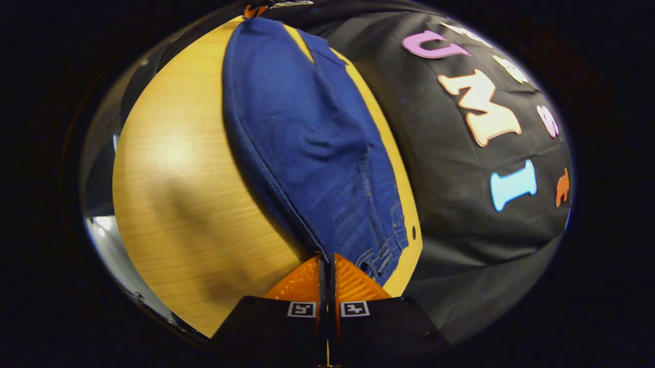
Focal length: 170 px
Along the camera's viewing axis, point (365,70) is 58.2 cm out.
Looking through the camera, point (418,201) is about 62.0 cm away.
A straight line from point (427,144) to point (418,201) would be 27.3 cm long.
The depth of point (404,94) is 52.6 cm.
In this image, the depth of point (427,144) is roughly 53.5 cm.
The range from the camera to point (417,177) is 59.7 cm.
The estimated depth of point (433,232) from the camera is 60.4 cm.
